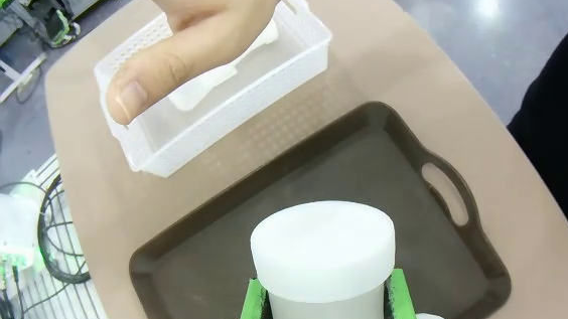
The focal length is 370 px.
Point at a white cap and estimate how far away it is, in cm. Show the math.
Location: (318, 251)
Edge pixels: (252, 252), (394, 252)
Apparent span = 394 - 252 = 142 px
Actual span ≈ 5.0 cm
Depth = focal length * actual span / apparent span = 370 * 5.0 / 142 = 13.0 cm
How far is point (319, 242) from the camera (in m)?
0.125
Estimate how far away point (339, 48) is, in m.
0.474
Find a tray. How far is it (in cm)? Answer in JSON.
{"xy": [191, 273], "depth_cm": 43.1}
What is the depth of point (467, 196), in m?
0.382
